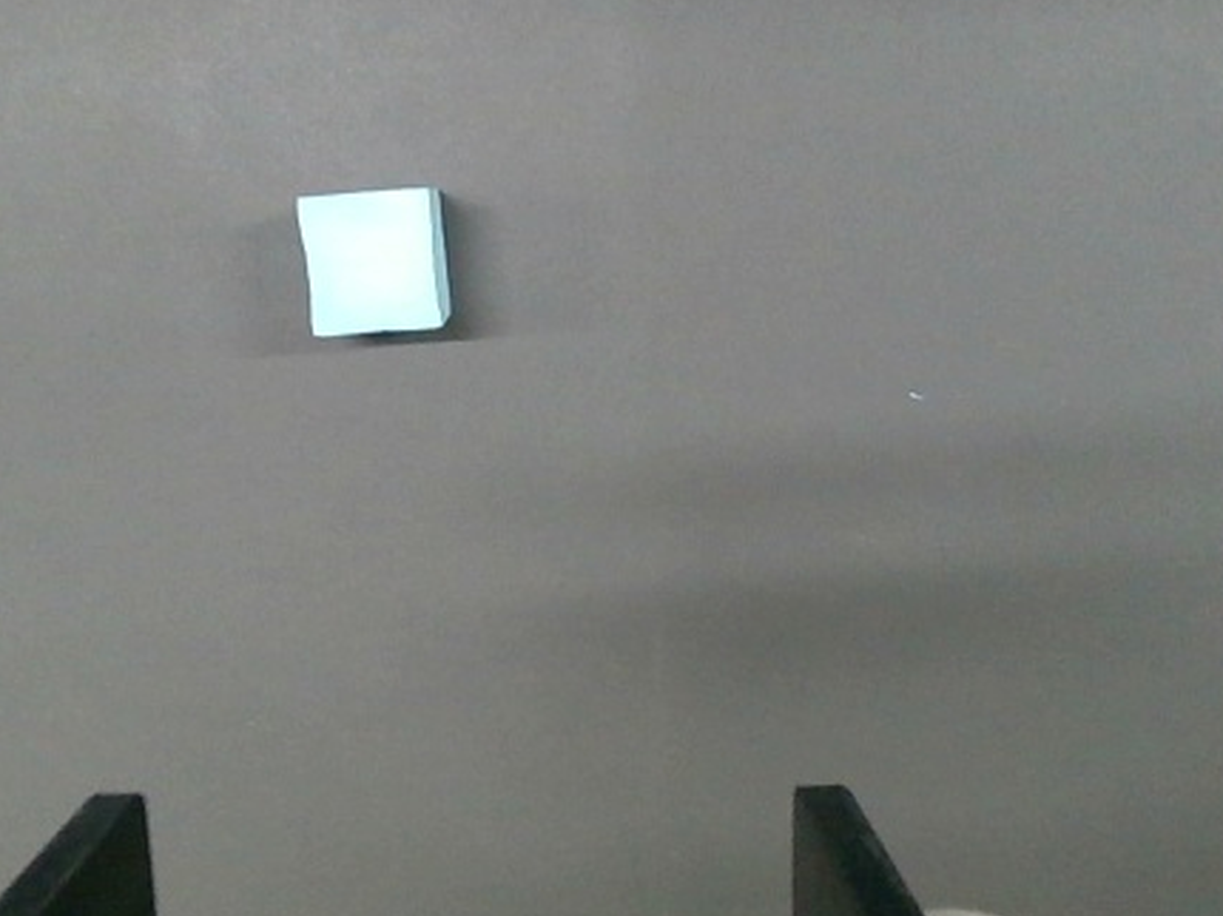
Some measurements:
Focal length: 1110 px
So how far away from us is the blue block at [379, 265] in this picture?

48.3 centimetres.

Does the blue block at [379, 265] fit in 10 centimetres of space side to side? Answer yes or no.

Yes.

